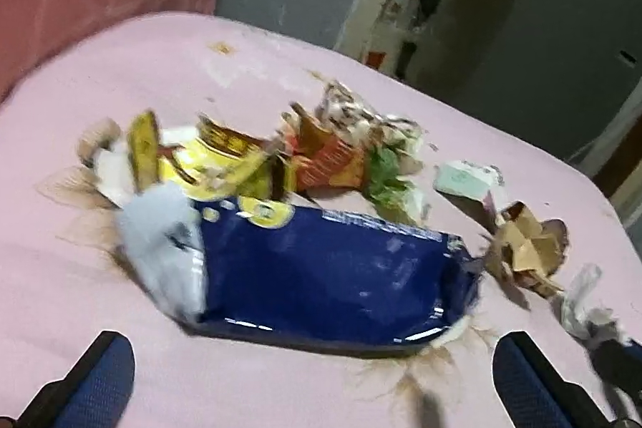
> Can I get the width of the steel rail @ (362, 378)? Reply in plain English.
The camera can't see the steel rail from here.
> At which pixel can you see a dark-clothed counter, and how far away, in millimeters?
I can't tell, because I don't see any dark-clothed counter.
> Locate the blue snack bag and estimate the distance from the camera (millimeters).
(328, 271), 137 millimeters
